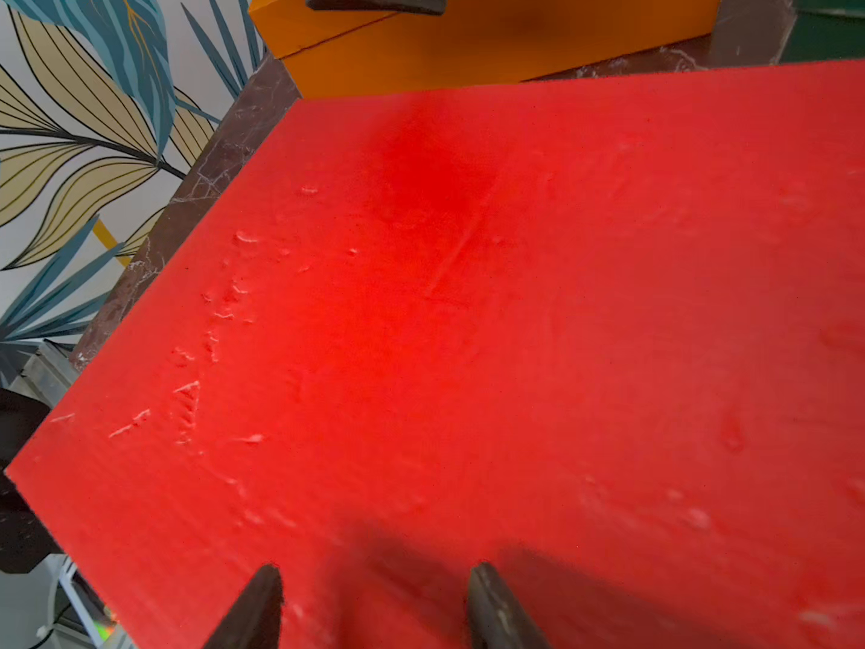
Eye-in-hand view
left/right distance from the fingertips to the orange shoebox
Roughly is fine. 4 inches right
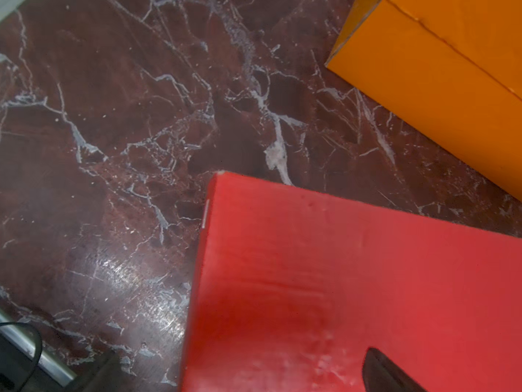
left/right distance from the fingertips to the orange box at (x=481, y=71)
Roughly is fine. 6 inches right
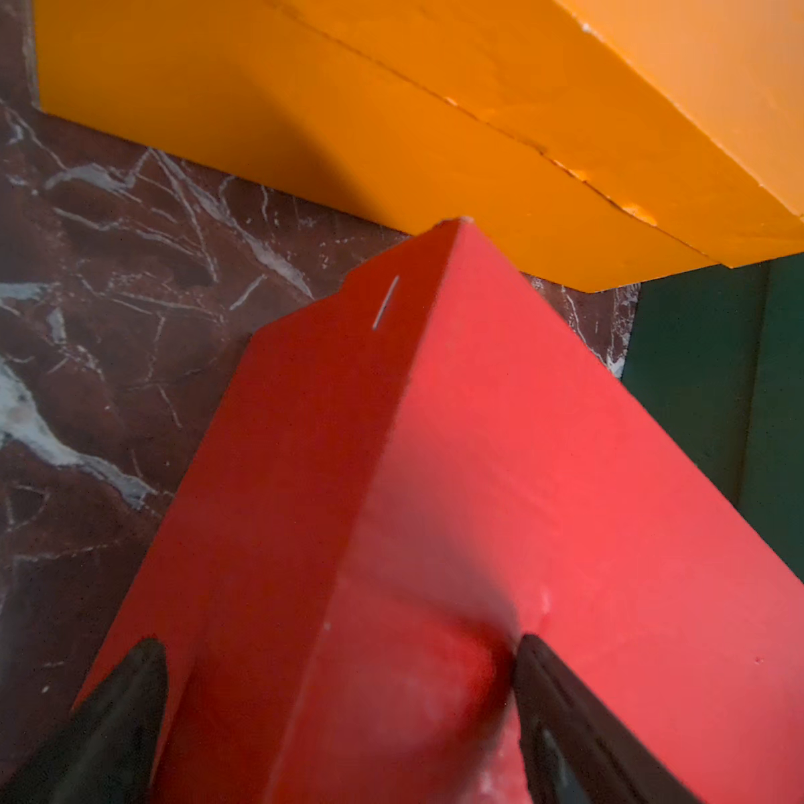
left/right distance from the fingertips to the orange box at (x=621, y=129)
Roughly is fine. 4 inches right
